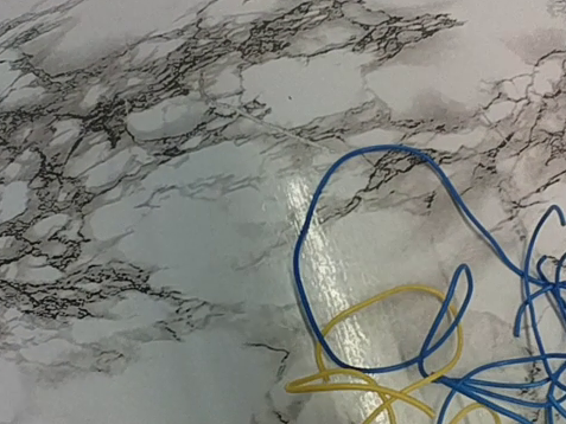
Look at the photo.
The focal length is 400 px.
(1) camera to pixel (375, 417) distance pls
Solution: 0.129 meters
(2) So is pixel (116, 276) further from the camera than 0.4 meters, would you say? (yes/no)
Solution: No
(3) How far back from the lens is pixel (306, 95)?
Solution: 0.178 meters
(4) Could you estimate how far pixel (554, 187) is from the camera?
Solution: 0.155 meters
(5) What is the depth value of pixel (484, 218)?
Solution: 0.153 meters
